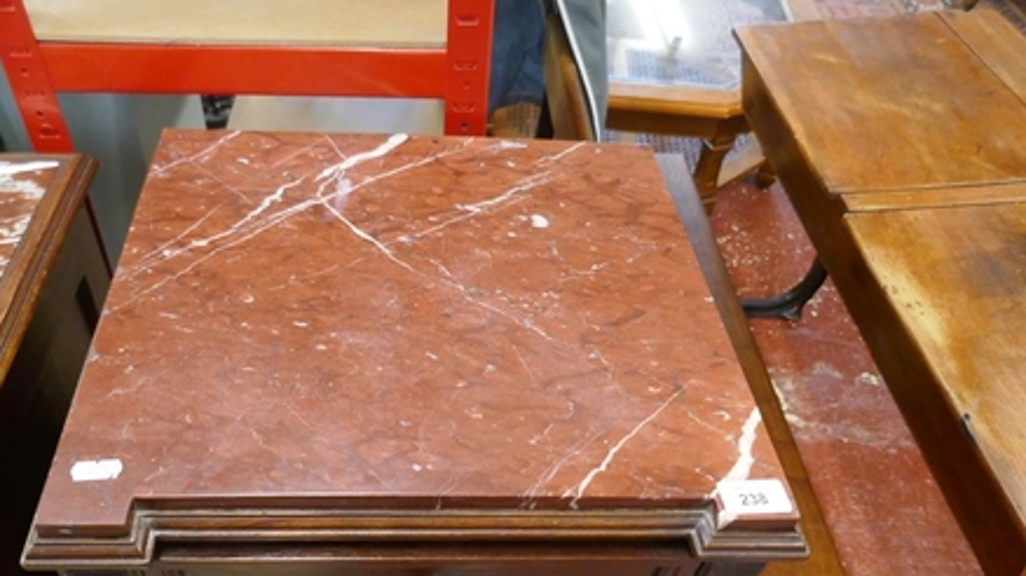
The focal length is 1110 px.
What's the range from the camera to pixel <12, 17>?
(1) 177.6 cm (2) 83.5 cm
(2)
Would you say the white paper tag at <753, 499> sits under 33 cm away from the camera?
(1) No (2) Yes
(1)
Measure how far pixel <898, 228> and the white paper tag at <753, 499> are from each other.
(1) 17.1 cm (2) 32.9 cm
(2)
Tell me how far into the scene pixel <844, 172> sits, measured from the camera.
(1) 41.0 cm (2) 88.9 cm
(2)
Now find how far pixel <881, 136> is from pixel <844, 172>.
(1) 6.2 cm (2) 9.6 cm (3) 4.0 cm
(1)
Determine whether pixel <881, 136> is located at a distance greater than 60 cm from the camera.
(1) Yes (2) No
(1)
